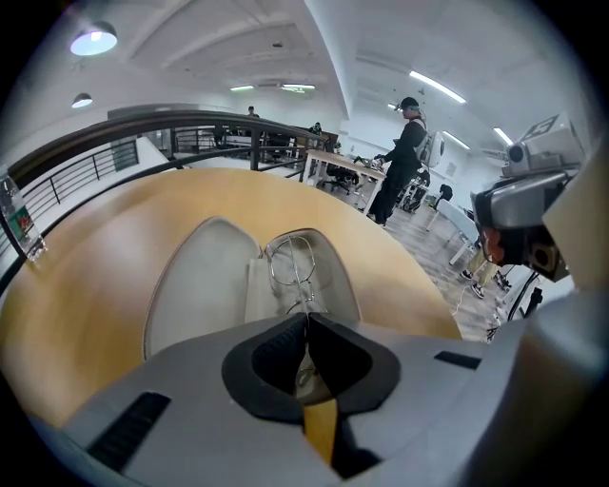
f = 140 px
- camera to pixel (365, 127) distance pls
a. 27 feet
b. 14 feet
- b
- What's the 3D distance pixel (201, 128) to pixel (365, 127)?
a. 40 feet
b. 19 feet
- b
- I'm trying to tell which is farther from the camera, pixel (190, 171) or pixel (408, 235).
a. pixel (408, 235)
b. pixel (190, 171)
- a
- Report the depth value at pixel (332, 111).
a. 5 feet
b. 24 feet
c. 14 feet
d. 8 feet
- c
